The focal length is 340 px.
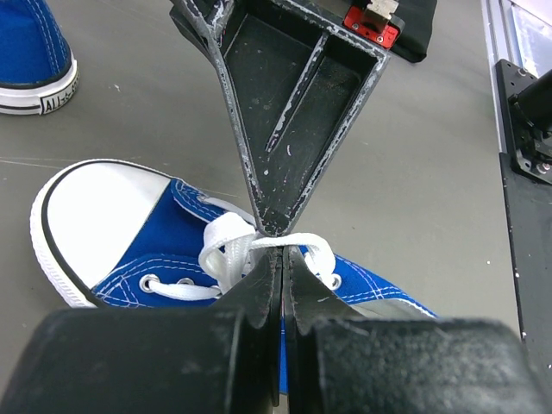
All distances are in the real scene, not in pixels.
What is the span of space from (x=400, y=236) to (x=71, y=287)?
235 mm

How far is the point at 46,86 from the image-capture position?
0.20 meters

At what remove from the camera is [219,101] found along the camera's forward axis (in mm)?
273

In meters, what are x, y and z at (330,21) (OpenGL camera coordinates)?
(0.018, 0.067, -0.120)

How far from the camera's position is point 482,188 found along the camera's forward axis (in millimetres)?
347

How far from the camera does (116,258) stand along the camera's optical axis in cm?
16.0

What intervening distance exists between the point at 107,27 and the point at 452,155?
0.34 metres

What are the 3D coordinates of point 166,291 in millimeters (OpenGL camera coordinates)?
(-55, -41, -162)

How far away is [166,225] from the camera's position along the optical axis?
0.17m

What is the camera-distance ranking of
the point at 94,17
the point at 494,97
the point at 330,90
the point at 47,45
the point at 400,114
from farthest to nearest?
the point at 494,97, the point at 400,114, the point at 94,17, the point at 47,45, the point at 330,90

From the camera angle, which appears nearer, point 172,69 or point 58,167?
point 58,167

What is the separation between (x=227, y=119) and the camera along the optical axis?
0.27 m

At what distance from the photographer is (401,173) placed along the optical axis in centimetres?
31.3

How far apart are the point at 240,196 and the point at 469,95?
0.34m

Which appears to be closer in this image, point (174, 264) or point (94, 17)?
point (174, 264)

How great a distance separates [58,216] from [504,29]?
2.197 feet

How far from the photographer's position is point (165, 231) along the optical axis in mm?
173
